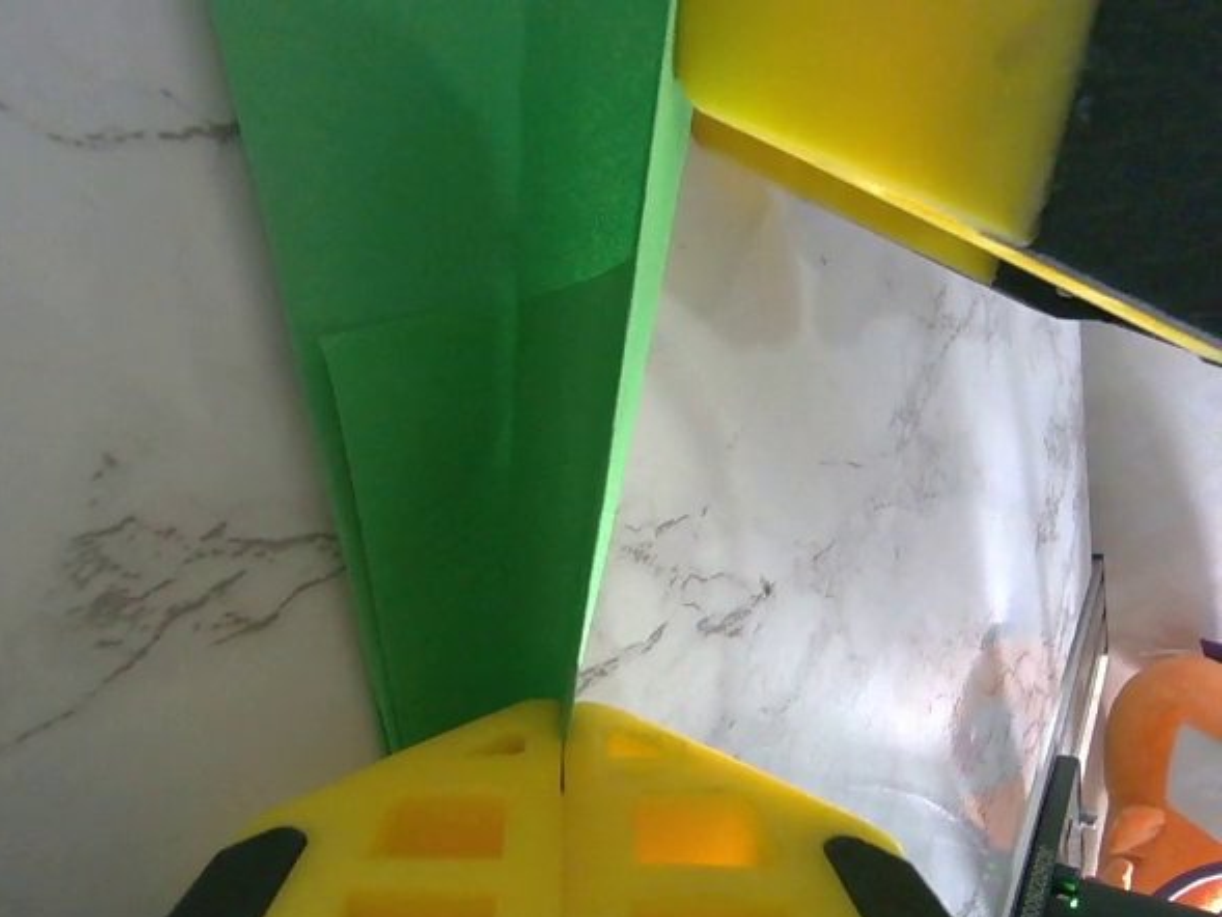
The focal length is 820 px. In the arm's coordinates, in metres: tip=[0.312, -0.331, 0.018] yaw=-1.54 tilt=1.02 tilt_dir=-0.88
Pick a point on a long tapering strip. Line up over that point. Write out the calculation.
Long tapering strip: at (465, 374)
Where the gripper would land: (511, 735)
Error right in the image ≈ -0.012 m
Error up in the image ≈ 0.043 m
Image right, in the arm's axes = (cos(yaw), sin(yaw)) = (cos(-1.54), sin(-1.54)) = (0.031, -1.000)
Image up, in the arm's axes = (-sin(yaw), cos(yaw)) = (1.000, 0.031)
Move = error right × image right + error up × image up = -0.012 × (0.031, -1.000) + 0.043 × (1.000, 0.031) = (0.043, 0.013) m
Goal = tip + move = (0.312, -0.331) + (0.043, 0.013) = (0.355, -0.318) m
Length of the move = √(0.043² + 0.013²) = 0.045 m
Lined up before the move (within 0.02 m)? 0.045 ≥ 0.02, so no
